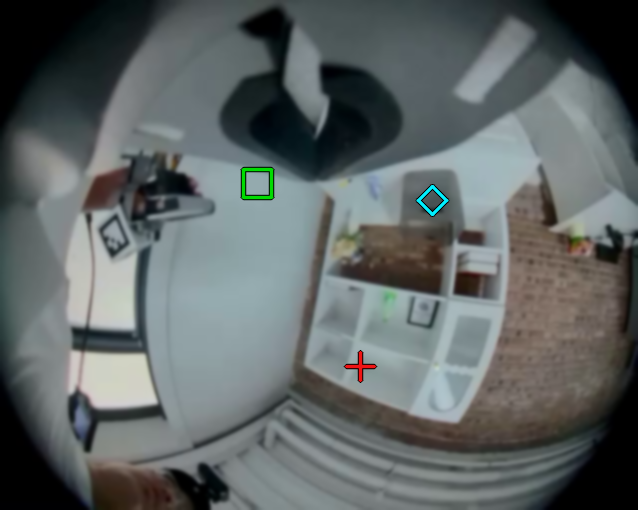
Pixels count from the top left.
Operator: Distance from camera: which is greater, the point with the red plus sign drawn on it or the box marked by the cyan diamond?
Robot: point with the red plus sign drawn on it
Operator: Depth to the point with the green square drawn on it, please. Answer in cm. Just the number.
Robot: 86.5
